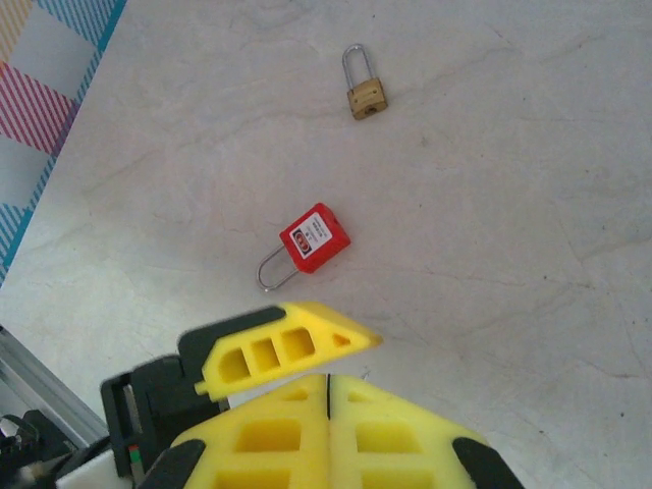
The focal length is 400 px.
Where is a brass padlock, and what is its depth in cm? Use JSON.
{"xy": [368, 101], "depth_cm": 33.3}
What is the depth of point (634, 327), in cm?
23.2
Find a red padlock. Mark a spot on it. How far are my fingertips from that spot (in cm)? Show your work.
Where the fingertips would meet: pixel (327, 396), depth ≈ 9.3 cm
Red padlock: pixel (316, 236), depth ≈ 31.7 cm
Forward = object depth − fingertip depth = 31.7 − 9.3 = 22.4 cm
Right of the fingertips ≈ -0.5 cm
Down from the fingertips ≈ -4.2 cm
Straight-line distance = √(forward² + right² + down²) = √(22.4² + (-0.5)² + (-4.2)²) = 22.8 cm
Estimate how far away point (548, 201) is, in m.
0.267
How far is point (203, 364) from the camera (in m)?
0.140
